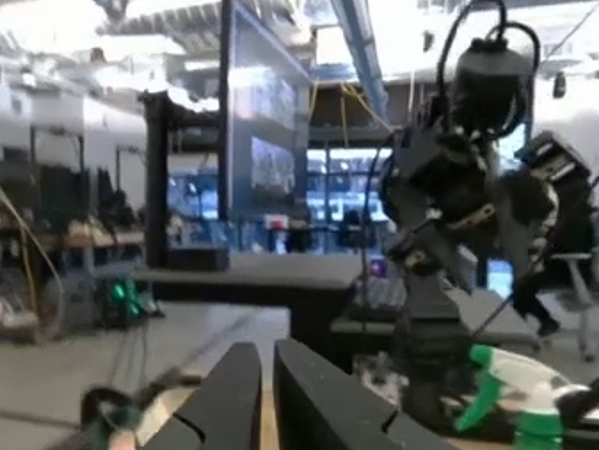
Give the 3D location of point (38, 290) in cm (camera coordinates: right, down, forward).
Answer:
(-222.2, 55.4, 460.2)

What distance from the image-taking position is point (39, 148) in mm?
5032

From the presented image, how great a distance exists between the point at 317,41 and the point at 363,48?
39.8cm

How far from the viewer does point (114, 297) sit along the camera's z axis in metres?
4.94

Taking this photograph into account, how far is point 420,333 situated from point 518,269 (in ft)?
0.84

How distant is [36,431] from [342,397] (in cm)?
306.8

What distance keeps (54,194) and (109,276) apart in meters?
0.87

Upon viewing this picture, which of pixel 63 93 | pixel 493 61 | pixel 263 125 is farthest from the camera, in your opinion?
pixel 63 93

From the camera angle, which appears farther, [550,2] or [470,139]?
[550,2]

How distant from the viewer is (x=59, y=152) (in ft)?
16.74

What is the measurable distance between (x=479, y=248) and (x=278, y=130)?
96.5 centimetres

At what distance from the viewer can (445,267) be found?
57.6 cm

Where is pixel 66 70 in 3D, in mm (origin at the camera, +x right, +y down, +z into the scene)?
(-2139, -1430, 5104)

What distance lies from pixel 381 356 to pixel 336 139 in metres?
4.19

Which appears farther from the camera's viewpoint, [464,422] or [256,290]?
[256,290]

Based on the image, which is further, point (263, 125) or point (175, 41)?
point (175, 41)

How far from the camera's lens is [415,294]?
771 mm

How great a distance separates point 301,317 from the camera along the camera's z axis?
1.12 metres

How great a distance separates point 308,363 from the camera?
0.09 meters

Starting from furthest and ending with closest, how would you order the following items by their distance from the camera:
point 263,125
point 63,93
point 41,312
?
1. point 63,93
2. point 41,312
3. point 263,125

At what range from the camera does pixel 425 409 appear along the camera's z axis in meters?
0.75

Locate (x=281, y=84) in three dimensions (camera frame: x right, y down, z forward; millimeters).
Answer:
(-52, -361, 1521)

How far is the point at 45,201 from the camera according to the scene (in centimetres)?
464.1
